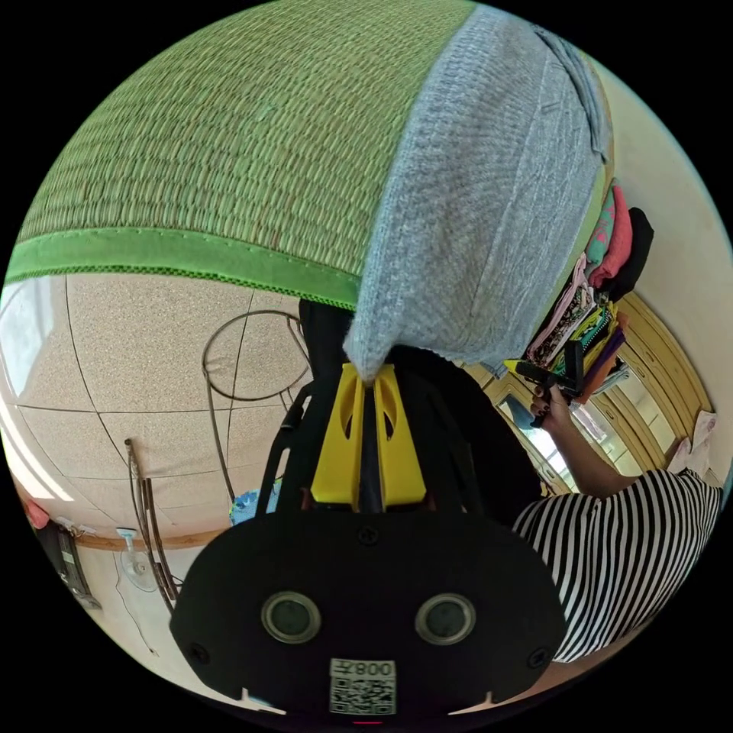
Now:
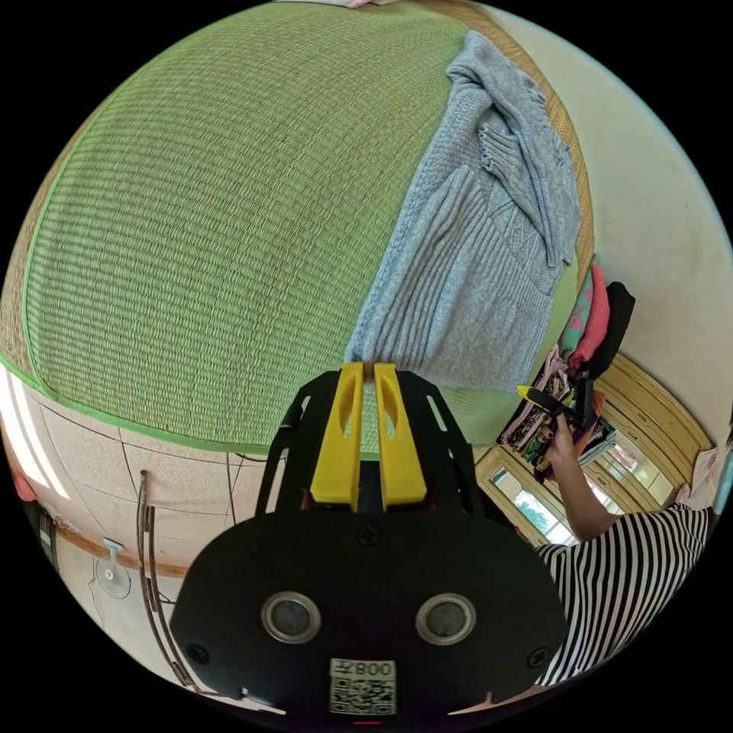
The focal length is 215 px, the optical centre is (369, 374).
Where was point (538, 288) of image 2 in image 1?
[587, 165]
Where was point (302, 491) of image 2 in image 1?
on the gripper
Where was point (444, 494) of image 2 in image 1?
on the gripper
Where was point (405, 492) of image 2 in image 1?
on the gripper
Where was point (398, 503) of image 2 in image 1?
on the gripper
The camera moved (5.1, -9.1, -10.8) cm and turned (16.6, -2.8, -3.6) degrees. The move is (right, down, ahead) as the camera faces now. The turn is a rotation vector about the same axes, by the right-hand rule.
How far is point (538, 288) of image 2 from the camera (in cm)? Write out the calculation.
Match in image 1: (587, 165)
Lens distortion: too large to triangulate
Estimated depth ≈ 26.2 cm
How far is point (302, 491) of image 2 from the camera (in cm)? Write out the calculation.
Match in image 1: it moves with the camera, so can't triangulate
Estimated depth ≈ 6.2 cm
